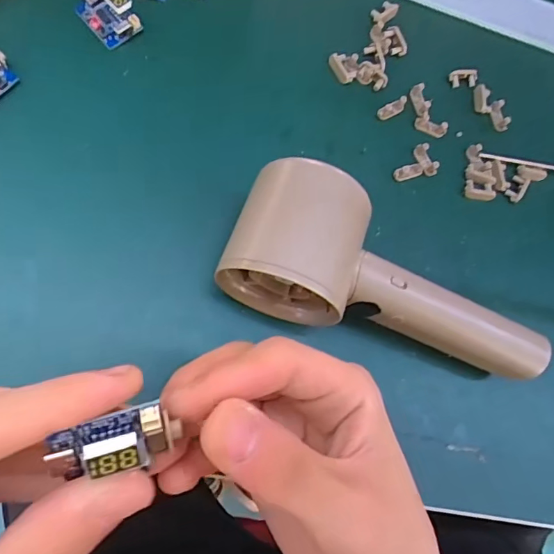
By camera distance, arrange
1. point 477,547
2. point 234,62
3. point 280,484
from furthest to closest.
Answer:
point 477,547
point 234,62
point 280,484

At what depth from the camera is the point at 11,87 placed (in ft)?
0.753

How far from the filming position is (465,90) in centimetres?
29.6

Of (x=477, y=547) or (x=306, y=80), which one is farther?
(x=477, y=547)

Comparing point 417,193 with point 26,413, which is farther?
point 417,193

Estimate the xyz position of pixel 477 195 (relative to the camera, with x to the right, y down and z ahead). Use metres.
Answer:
(0.117, -0.047, 0.275)

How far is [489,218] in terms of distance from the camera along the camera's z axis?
0.279m

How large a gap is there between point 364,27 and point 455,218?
0.131 m

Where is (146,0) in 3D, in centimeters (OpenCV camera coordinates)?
(-7.1, -15.1, 25.8)

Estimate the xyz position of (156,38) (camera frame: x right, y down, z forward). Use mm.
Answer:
(-65, -128, 254)

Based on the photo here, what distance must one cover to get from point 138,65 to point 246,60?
6.0cm

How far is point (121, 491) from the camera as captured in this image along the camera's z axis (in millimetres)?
119

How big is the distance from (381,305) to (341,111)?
124mm

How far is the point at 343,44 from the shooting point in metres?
0.280

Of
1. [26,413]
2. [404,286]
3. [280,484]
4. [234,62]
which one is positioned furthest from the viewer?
[234,62]

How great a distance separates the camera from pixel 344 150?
26.7 centimetres

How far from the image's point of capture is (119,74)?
0.247 meters

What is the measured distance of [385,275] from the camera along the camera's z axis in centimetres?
20.7

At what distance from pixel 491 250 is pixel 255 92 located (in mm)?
164

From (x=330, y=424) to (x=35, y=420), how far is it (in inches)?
3.97

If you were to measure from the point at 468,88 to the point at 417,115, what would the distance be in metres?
0.046

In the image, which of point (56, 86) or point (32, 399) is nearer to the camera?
point (32, 399)

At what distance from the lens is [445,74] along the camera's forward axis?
295mm
